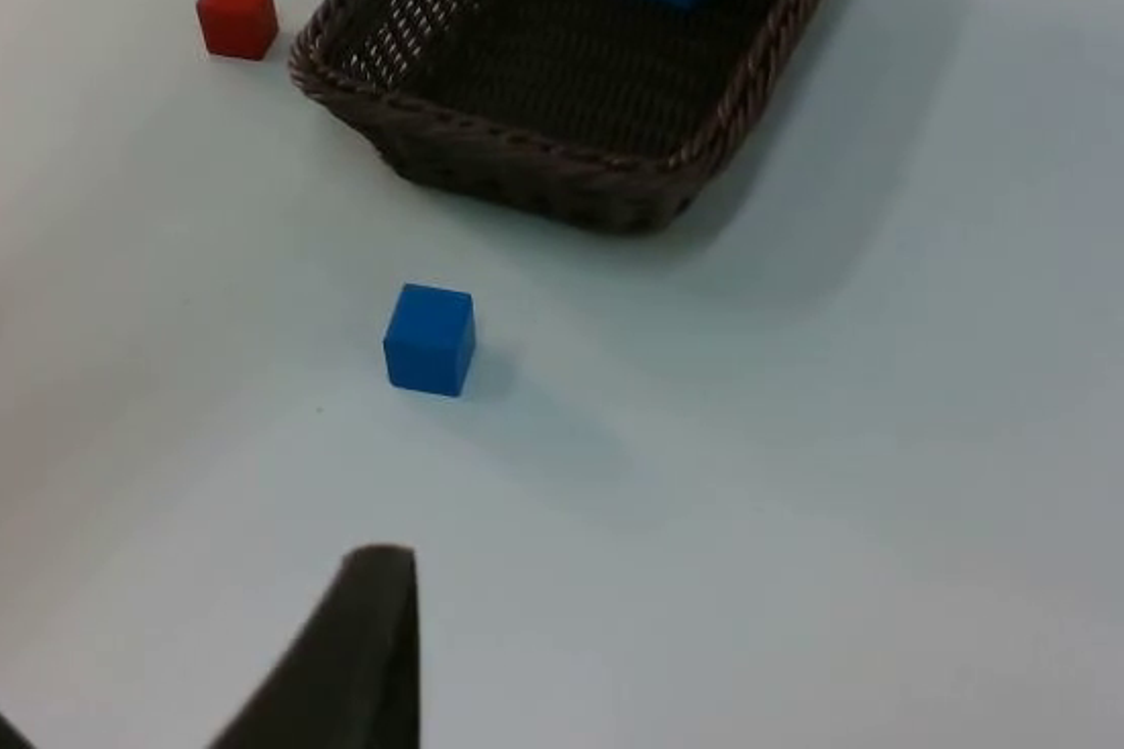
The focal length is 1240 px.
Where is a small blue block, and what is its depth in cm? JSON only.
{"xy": [433, 325], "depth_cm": 46.6}
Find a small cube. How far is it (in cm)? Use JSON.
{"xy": [237, 9], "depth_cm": 60.1}
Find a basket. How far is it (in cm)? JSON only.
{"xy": [504, 76], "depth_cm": 58.4}
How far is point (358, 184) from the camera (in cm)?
55.9
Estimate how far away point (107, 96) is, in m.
0.605
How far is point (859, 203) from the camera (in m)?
0.541
